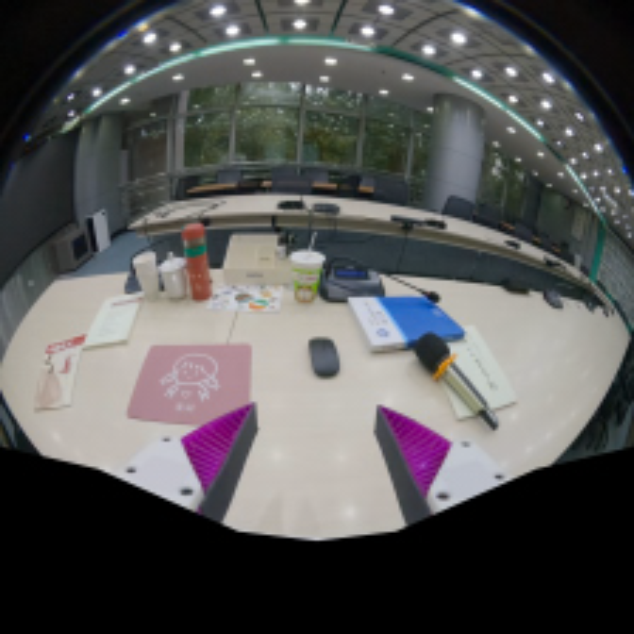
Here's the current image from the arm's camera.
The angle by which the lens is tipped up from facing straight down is 54 degrees.
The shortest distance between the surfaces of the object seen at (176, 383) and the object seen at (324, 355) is 12.6 centimetres.
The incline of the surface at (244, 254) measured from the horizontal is 30 degrees.
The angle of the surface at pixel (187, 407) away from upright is 90 degrees.
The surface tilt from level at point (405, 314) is 2 degrees.
